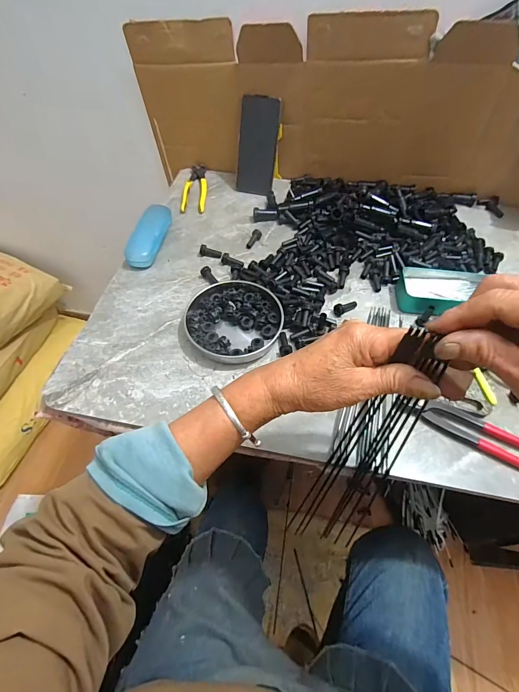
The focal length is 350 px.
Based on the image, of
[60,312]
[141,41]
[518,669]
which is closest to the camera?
[141,41]

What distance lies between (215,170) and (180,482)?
76.4cm

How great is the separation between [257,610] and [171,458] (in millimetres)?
410

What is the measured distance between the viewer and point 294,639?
795 millimetres

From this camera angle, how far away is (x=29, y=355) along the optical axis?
1.20m

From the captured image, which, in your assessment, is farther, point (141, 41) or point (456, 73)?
point (141, 41)

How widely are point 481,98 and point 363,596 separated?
83.0cm

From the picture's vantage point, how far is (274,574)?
1001 mm

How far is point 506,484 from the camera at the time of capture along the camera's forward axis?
15.79 inches

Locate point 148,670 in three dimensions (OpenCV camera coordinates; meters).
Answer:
(-0.142, 0.414, 0.443)

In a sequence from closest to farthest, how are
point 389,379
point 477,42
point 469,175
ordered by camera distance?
1. point 389,379
2. point 477,42
3. point 469,175

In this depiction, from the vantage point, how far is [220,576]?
1.663 ft

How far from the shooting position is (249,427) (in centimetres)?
26.7

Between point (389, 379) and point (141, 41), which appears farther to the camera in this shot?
point (141, 41)

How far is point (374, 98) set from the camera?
2.074 ft

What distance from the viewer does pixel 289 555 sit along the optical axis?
103.1cm

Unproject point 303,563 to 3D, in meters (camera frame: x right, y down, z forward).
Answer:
(0.132, 0.645, 1.031)

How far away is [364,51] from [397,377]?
2.007 feet

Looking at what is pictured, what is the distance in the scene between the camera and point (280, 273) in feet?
1.91

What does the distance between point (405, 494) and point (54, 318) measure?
1.40 m

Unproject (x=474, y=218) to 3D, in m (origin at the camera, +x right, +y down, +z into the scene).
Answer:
(0.435, -0.259, 0.702)

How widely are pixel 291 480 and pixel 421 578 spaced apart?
1.818ft

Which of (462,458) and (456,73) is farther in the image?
(456,73)
